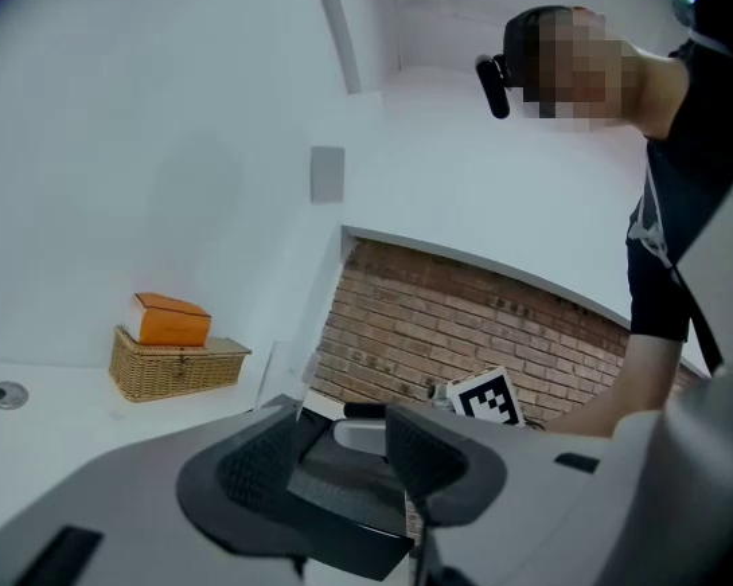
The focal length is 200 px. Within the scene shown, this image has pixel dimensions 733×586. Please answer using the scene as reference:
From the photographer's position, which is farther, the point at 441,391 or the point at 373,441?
the point at 441,391

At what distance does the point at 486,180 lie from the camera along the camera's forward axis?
0.788m

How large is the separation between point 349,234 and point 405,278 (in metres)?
0.312

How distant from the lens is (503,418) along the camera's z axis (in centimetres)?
15.8

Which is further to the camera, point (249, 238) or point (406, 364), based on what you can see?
point (406, 364)

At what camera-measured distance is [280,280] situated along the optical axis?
28.37 inches

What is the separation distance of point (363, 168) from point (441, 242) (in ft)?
1.611

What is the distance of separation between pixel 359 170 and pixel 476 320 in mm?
829

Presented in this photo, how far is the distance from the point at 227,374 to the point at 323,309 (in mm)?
481

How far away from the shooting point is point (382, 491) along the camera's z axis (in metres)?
0.190

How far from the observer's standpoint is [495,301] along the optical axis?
80.3 cm

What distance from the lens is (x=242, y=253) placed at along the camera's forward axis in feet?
1.712

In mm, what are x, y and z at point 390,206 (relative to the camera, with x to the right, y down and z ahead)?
(102, -355, 808)

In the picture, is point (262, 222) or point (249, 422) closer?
point (249, 422)

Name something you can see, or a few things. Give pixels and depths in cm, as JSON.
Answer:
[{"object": "brick wall", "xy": [482, 325], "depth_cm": 78.7}]

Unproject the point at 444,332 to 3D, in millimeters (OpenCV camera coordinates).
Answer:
(320, 158, 799)

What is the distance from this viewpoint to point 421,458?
6.3 cm

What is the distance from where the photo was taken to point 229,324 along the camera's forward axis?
52.2 cm
